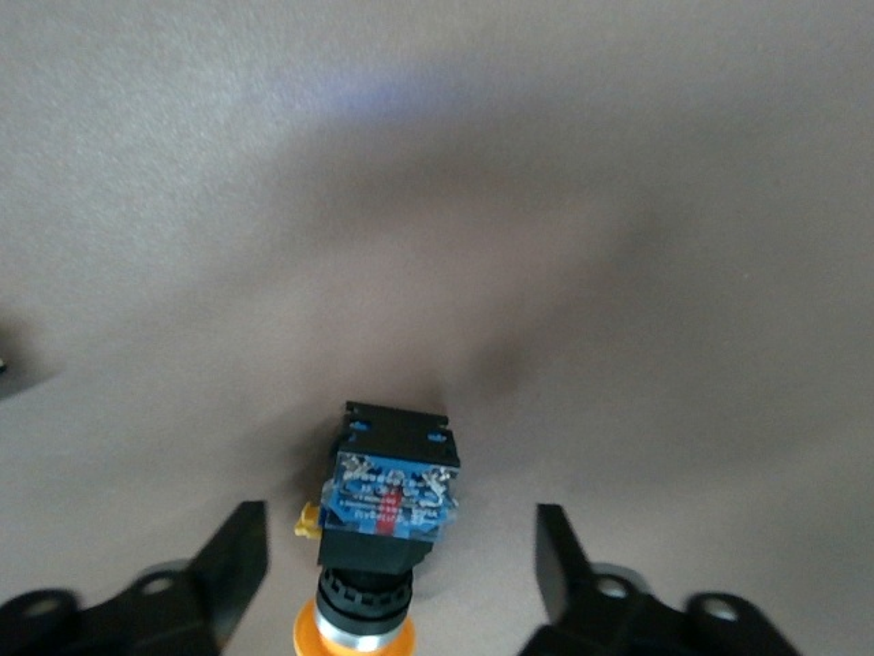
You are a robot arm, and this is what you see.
- Quick one: fingertip distance to the yellow button @ column 388, row 526?
[1] 5 centimetres
[2] 3 centimetres
- [2]
